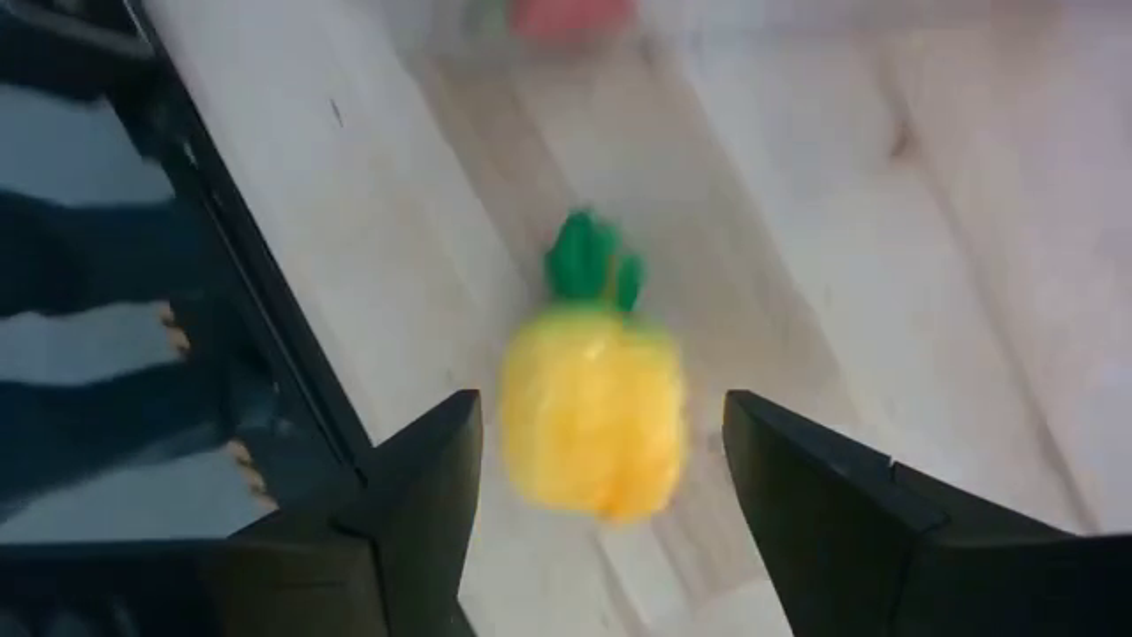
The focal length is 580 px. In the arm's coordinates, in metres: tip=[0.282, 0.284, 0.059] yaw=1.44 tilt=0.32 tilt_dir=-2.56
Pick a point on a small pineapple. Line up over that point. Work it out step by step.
Small pineapple: at (593, 411)
Going straight down, the gripper lands at: (633, 381)
Gap right in the picture ≈ -0.009 m
Gap up in the picture ≈ -0.007 m
Picture right, in the arm's axes = (cos(yaw), sin(yaw)) = (cos(1.44), sin(1.44)) = (0.130, 0.991)
Picture up, in the arm's axes = (-sin(yaw), cos(yaw)) = (-0.991, 0.130)
Move = gap right · picture right + gap up · picture up = -0.009 · (0.130, 0.991) + (-0.007) · (-0.991, 0.130) = (0.006, -0.010) m
New position = tip + move = (0.282, 0.284) + (0.006, -0.010) = (0.288, 0.274) m
Length of the move = √(0.006² + (-0.010)²) = 0.012 m
Lined up before moving (within 0.02 m)? 0.012 < 0.02, so yes
